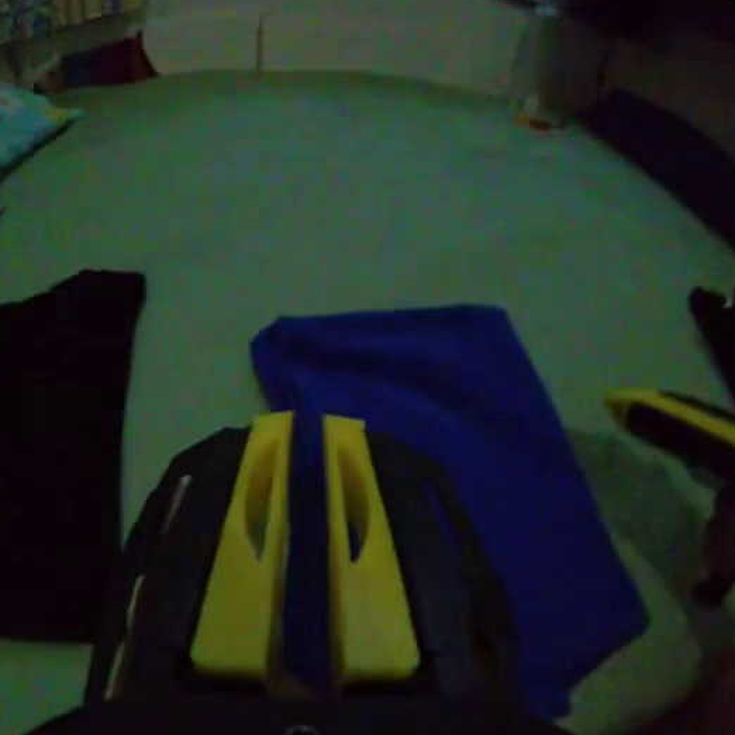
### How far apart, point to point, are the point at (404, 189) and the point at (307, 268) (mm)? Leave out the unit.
374

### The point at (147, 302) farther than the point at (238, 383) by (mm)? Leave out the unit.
66

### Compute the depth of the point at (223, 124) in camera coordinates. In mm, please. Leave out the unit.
1049

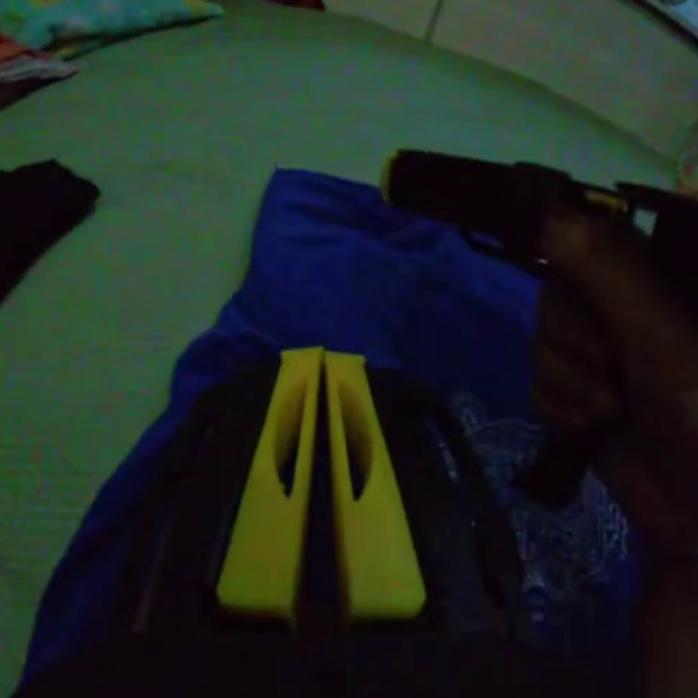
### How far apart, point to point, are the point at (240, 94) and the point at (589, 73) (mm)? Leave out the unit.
1939

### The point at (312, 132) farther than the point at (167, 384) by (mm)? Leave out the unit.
306

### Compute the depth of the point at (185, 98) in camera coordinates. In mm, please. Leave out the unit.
621

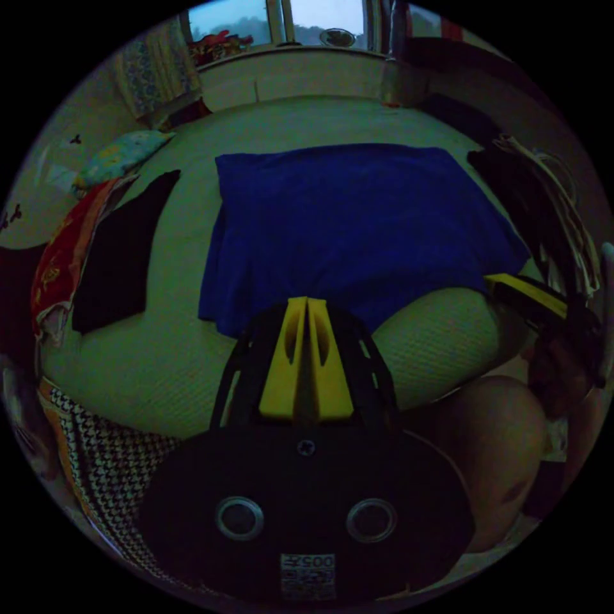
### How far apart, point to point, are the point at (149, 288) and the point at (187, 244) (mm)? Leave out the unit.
126

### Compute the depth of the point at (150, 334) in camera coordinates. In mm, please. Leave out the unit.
261

